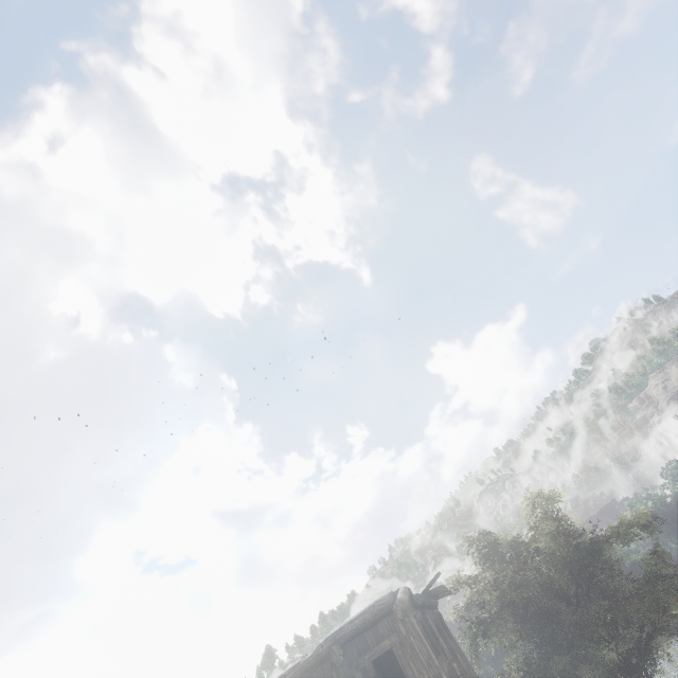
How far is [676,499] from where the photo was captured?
156ft

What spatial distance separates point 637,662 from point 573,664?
3161mm

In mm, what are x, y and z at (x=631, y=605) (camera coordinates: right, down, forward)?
(14716, 13385, 17031)

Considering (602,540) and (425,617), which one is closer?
(425,617)

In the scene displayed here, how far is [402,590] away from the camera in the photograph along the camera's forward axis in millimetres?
11562

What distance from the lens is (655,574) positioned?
1733cm

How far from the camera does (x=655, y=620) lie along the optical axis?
1605 cm

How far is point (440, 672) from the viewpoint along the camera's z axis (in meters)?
9.19

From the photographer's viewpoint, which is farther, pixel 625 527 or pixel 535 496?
pixel 535 496

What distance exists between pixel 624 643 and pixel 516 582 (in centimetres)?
497

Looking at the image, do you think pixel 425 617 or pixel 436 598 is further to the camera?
pixel 436 598

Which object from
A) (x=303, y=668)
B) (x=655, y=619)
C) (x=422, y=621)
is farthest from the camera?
(x=655, y=619)

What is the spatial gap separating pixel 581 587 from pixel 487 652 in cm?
3824

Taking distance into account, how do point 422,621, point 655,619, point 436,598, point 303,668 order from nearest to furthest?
point 303,668 → point 422,621 → point 436,598 → point 655,619

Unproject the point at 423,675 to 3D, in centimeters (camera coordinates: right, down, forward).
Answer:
(229, 915, 923)

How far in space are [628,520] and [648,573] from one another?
3007mm

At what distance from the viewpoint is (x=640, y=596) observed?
18984 millimetres

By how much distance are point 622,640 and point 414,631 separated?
15.1 meters

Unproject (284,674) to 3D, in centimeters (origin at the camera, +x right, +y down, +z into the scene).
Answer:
(-165, 1015, 1027)

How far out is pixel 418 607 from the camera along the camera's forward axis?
11828mm

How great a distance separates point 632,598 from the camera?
60.6ft

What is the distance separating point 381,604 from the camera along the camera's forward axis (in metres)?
10.4

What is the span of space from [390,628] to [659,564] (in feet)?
56.4
